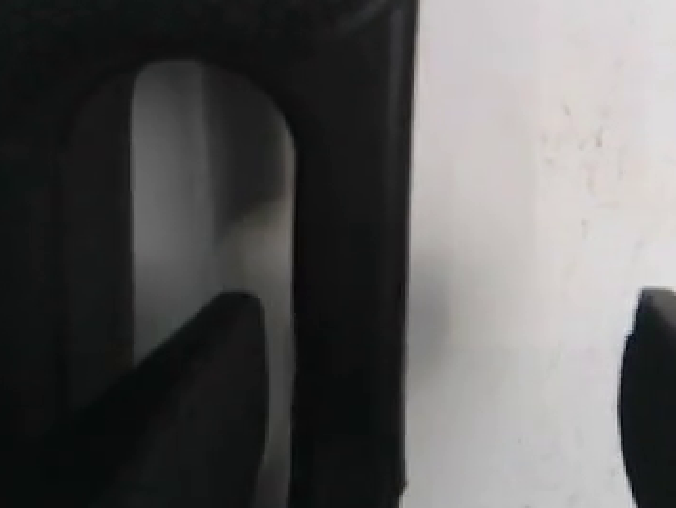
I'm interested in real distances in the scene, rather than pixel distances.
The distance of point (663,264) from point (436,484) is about 5.6 centimetres.
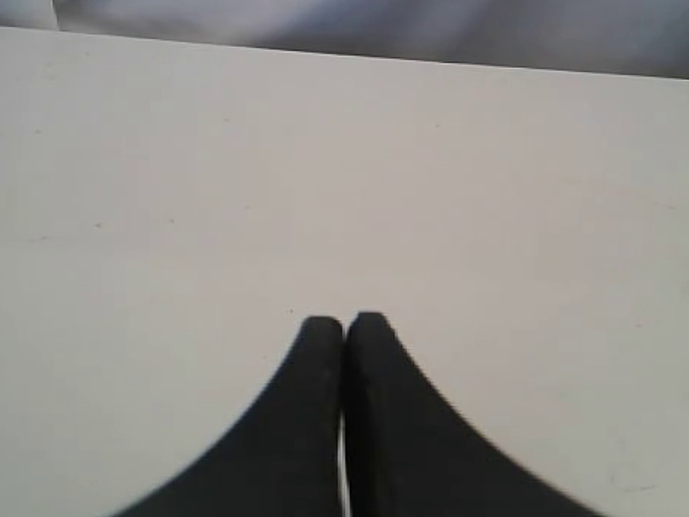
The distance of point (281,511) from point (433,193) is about 44.1 centimetres.
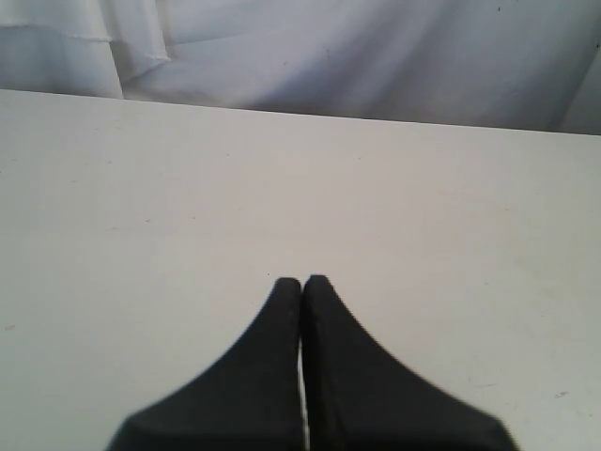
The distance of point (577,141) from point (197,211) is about 54.2 centimetres.
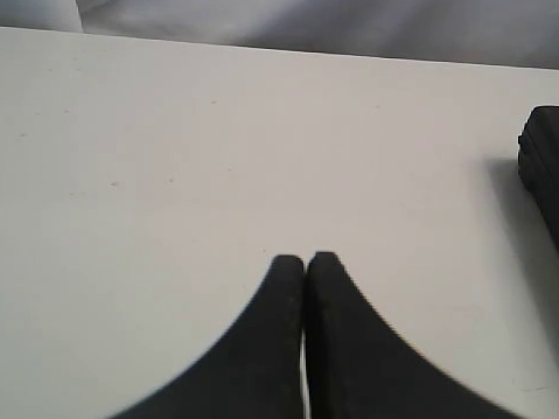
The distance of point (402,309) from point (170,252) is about 15.6 centimetres.
